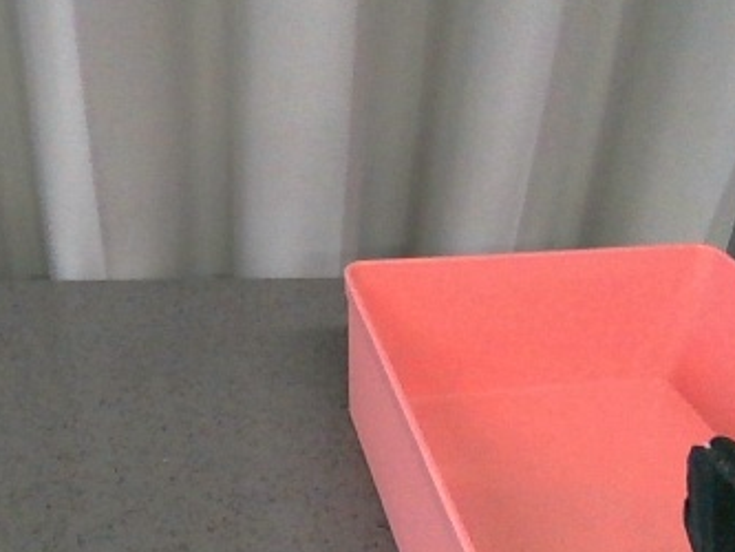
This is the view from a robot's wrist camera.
Is it the bin located at [411, 451] or the spot at [27, 378] that's farther from the camera?
=> The spot at [27, 378].
Tell me how far into the scene the spot at [316, 502] sits, measured from the camera. I need it in centimeters.
=> About 50.5 centimetres from the camera.
distance camera the spot at [568, 367]
I need it in centimeters.
=> About 61.8 centimetres.
hey which is further back, the spot at [557, 243] or the spot at [69, 87]
=> The spot at [557, 243] is farther.
The spot at [658, 427] — depth, in centimeters?
=> Approximately 59.0 centimetres.
Let me know the depth of the spot at [226, 343]. I need it in centimeters.
=> The camera is 63.7 centimetres from the spot at [226, 343].
how far between the bin located at [411, 451] and the spot at [27, 378]
I need it in centimeters.
=> About 30.0 centimetres, straight-line.
